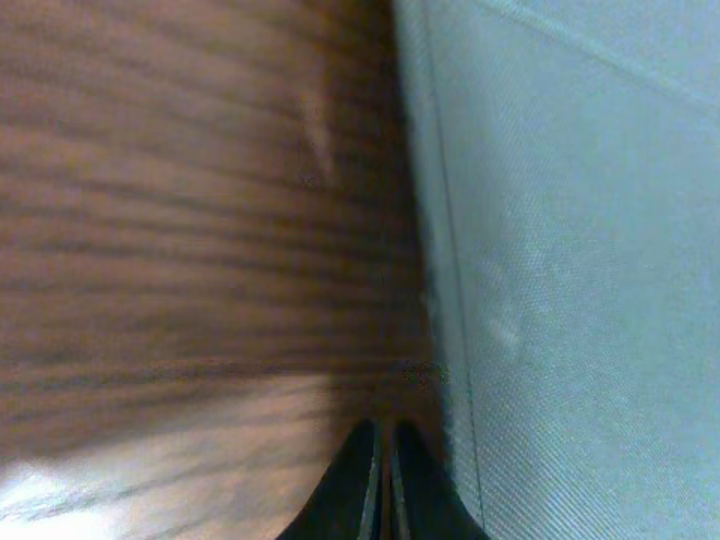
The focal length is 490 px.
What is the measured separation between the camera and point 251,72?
0.08m

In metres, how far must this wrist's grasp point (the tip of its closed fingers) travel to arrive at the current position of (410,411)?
0.04

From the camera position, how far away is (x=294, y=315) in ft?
0.33

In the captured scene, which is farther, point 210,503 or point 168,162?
point 210,503

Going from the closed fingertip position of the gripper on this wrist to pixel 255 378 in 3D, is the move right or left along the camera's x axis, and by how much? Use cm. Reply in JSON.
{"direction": "left", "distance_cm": 2.5}

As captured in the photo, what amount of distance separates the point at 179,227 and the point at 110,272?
1.3 centimetres

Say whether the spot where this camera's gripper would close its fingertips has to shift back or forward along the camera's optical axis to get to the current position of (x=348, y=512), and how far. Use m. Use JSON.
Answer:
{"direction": "back", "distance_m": 0.035}

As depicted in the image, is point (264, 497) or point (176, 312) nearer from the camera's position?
point (176, 312)

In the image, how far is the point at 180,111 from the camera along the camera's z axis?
0.256 ft

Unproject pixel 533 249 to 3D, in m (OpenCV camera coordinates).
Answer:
(0.051, -0.006, 0.142)

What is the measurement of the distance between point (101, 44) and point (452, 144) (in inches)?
3.10

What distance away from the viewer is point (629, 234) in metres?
0.17

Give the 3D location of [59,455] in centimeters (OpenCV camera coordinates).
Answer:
(-4.8, 3.0, 7.9)

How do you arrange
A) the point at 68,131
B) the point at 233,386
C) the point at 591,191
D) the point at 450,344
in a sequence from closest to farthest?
the point at 68,131 < the point at 233,386 < the point at 450,344 < the point at 591,191

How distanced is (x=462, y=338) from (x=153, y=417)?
0.250 feet

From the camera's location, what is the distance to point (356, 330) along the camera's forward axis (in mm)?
114

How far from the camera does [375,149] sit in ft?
0.34

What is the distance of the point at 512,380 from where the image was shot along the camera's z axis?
0.14 m

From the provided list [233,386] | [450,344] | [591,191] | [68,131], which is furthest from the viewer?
[591,191]

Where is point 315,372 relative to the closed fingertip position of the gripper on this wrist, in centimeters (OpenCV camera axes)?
(-1.3, -1.1, 1.4)

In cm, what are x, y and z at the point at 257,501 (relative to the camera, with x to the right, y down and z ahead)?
(-2.3, 5.1, 10.8)

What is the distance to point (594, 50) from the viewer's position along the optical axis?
0.15 metres

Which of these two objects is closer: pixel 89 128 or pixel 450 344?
pixel 89 128

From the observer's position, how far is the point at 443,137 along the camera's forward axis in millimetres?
119

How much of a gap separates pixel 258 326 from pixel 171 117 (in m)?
0.04

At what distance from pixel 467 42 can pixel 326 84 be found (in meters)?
0.05

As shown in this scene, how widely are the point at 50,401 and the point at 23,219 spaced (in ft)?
0.09
